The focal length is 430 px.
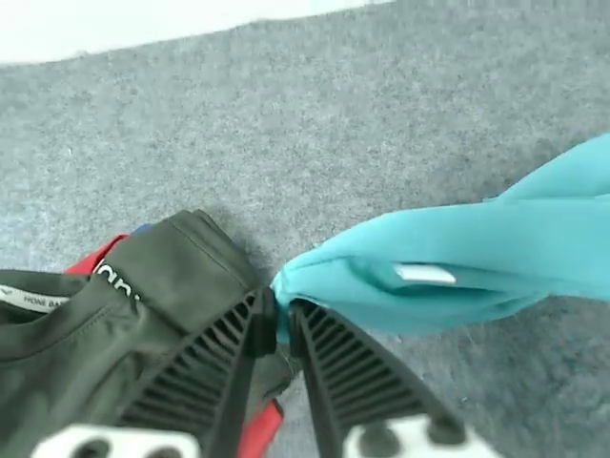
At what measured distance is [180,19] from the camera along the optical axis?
0.305 m

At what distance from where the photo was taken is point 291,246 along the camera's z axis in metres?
0.280

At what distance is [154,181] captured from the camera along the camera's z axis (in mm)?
297

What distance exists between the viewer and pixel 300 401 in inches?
10.29

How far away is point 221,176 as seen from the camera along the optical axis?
11.60 inches

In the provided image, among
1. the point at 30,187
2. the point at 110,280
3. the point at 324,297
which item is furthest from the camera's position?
the point at 30,187

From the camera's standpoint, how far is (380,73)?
29.7 centimetres

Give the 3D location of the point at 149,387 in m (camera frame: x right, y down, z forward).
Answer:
(-0.030, 0.033, 0.088)

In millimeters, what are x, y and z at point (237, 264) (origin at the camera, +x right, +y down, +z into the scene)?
(-34, 22, 246)

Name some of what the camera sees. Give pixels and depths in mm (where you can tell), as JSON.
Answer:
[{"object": "teal shirt", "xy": [448, 272]}, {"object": "dark olive shirt", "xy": [106, 316], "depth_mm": 217}]

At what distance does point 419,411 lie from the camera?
81 millimetres

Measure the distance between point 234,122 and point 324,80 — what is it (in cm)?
6.8

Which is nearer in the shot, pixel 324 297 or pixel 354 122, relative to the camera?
pixel 324 297

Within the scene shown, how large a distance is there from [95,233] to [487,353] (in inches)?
10.33

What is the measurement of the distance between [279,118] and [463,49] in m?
0.134

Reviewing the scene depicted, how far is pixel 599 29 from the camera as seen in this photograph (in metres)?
0.293

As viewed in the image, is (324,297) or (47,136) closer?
(324,297)

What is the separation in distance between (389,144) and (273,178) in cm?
8.1
